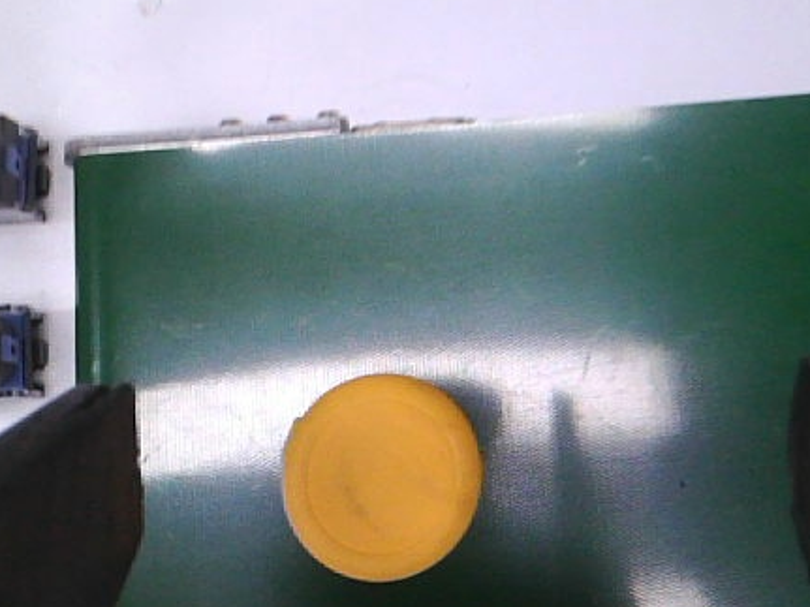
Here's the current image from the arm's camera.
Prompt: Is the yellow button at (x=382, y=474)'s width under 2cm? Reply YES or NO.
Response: NO.

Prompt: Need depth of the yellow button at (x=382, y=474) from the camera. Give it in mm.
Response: 179mm or so.

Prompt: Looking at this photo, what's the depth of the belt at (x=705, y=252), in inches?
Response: The depth is 10in.

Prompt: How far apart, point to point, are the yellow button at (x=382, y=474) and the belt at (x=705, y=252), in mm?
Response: Straight line: 119mm.

